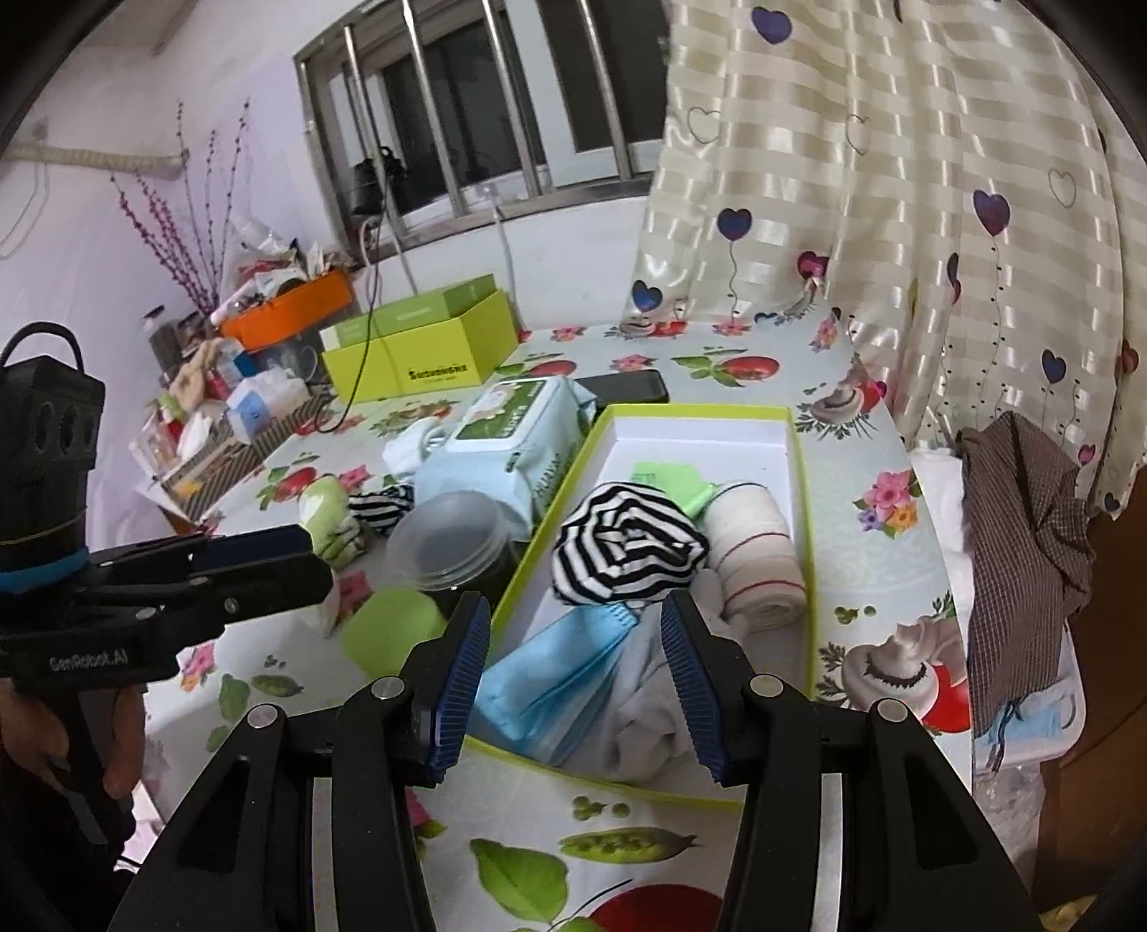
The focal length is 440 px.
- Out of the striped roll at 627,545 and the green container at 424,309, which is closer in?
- The striped roll is nearer the lens.
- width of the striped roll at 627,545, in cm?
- About 7.7 centimetres, judging by the image.
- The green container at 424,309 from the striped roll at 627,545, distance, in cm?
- About 45.0 centimetres, straight-line.
